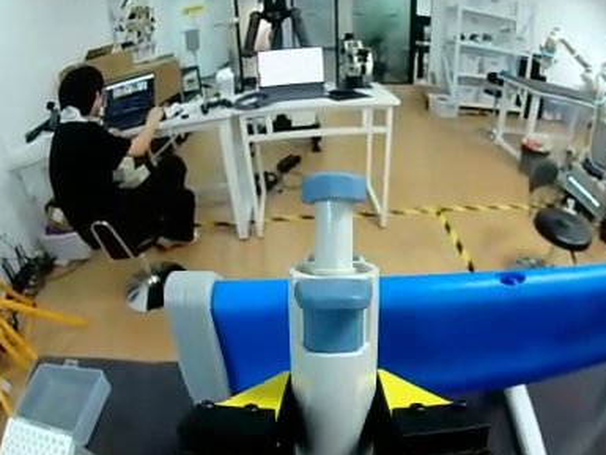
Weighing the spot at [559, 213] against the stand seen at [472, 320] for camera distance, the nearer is the stand seen at [472, 320].
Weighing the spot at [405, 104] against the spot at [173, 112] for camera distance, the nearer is the spot at [173, 112].
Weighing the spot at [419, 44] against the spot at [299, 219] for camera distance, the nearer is the spot at [299, 219].
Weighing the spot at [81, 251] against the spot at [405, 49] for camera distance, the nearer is the spot at [81, 251].
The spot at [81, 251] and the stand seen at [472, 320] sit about 2.3 m from each other.
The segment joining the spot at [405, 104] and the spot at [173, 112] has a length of 3.3 m.
